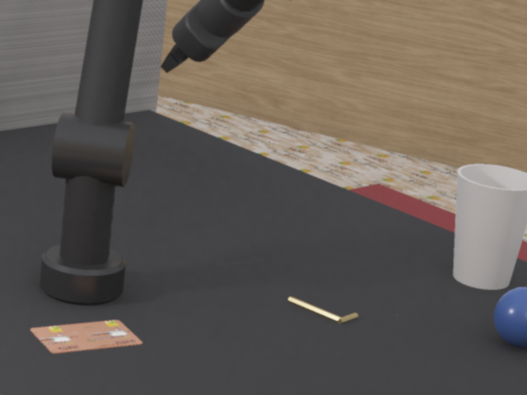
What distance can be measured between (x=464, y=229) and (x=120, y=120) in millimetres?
386

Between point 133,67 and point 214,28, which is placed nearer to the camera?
point 214,28

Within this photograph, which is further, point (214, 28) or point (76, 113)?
point (214, 28)

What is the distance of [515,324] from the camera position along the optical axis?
5.134 ft

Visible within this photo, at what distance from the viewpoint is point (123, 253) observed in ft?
5.602

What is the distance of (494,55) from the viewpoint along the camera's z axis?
16.696 ft

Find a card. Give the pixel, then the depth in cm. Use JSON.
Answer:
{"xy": [86, 336], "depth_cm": 149.8}

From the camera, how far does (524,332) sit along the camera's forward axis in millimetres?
1565

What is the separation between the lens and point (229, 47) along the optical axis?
546.6cm

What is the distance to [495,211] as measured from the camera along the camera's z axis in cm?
169.6

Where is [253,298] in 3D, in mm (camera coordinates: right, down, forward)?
(-10, 97, 1634)

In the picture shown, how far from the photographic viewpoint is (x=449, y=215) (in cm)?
320.8

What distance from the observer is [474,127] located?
203.52 inches

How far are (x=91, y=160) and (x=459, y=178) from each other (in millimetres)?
397

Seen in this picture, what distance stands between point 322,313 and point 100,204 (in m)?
0.236

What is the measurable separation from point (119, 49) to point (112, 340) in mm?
265

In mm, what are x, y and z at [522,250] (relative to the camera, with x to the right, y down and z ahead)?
(465, 95, 3062)

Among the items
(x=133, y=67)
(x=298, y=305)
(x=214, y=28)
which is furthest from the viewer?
(x=133, y=67)
